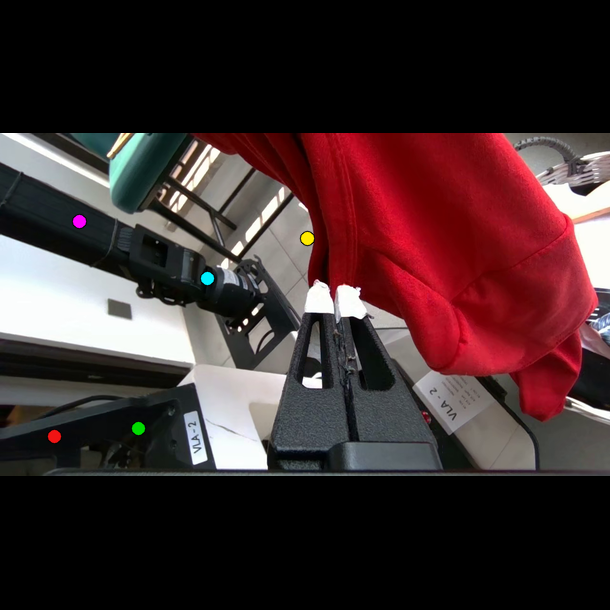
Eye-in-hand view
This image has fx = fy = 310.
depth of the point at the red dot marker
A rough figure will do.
22 cm

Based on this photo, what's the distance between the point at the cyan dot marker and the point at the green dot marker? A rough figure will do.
34 cm

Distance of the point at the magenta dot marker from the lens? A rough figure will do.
37 cm

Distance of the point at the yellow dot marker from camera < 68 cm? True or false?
false

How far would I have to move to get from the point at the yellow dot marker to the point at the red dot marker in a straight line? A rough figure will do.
120 cm

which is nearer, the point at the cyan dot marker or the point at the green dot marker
the point at the green dot marker

